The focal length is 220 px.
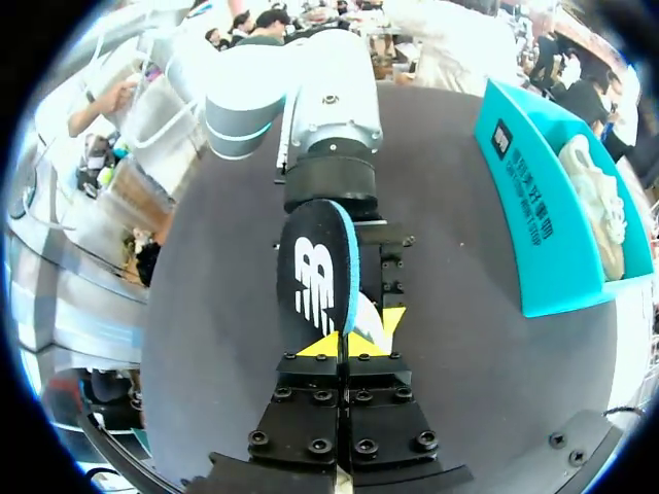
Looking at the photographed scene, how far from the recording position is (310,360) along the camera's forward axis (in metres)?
0.08

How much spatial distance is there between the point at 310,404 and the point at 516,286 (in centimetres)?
29.1

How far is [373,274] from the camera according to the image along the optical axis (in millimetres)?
261

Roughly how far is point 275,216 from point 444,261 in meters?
0.25

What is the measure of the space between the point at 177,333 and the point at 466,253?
0.46m

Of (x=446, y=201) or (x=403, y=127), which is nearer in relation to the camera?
(x=446, y=201)

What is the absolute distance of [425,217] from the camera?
0.28 meters

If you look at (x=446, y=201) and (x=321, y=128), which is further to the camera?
(x=446, y=201)

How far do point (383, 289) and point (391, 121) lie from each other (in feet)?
1.19

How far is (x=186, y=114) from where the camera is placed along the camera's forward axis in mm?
512

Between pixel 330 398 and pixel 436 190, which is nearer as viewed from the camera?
pixel 330 398

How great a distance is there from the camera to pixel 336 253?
11.3cm

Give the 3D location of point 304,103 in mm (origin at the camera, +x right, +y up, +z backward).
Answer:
(-39, 146, -173)

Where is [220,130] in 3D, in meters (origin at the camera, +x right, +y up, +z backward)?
(-0.152, 0.152, -0.204)

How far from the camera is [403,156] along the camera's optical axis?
33.3cm

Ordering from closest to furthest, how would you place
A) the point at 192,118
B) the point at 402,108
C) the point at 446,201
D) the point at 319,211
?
the point at 319,211 < the point at 446,201 < the point at 402,108 < the point at 192,118

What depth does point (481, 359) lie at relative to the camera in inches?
7.75

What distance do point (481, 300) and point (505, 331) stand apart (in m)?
0.06

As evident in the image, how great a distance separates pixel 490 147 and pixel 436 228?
0.655 feet

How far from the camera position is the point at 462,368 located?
19.8cm

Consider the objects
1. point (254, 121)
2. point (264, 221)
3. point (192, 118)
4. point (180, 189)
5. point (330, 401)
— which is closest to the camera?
point (330, 401)

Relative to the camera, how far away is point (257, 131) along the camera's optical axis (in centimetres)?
23.2

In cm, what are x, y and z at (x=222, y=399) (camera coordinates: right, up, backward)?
(-17.0, -20.6, -21.7)
